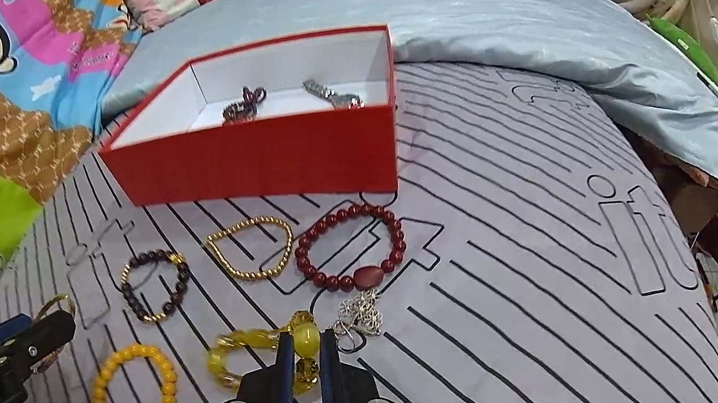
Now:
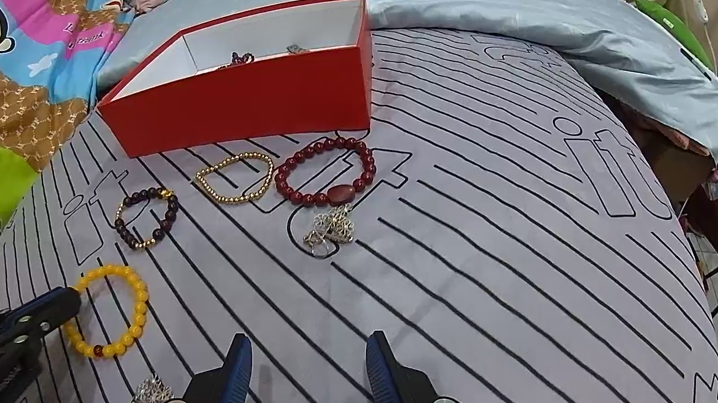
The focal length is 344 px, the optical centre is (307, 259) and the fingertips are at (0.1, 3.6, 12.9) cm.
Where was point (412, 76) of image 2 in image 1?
[439, 124]
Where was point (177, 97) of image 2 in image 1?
[186, 150]
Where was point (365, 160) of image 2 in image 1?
[394, 234]
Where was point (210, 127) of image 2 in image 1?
[222, 183]
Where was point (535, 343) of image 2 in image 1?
out of view
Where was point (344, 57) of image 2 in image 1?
[375, 116]
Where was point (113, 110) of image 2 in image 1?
[115, 158]
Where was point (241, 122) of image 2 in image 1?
[257, 179]
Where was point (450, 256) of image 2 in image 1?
[482, 353]
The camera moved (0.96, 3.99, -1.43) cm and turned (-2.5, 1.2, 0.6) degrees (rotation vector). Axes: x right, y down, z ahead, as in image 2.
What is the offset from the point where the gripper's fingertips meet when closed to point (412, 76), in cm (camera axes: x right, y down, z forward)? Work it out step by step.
Match in image 1: (439, 124)
Lens distortion: too large to triangulate
Estimated depth ≈ 26.6 cm
Right of the camera ≈ 9.4 cm
Down from the camera ≈ -16.4 cm
From the fingertips = (right, down, depth) − fingertips = (9.4, -16.4, 26.6) − (0.1, 3.6, 12.9) = (9.3, -20.0, 13.7) cm
Would closing now pinch that exact spot? no
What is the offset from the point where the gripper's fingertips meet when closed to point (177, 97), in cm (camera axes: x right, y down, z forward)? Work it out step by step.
Match in image 1: (186, 150)
Lens distortion: too large to triangulate
Estimated depth ≈ 22.7 cm
Right of the camera ≈ -9.9 cm
Down from the camera ≈ -12.3 cm
From the fingertips = (right, down, depth) − fingertips = (-9.9, -12.3, 22.7) − (0.1, 3.6, 12.9) = (-10.0, -15.9, 9.8) cm
Would closing now pinch that exact spot? no
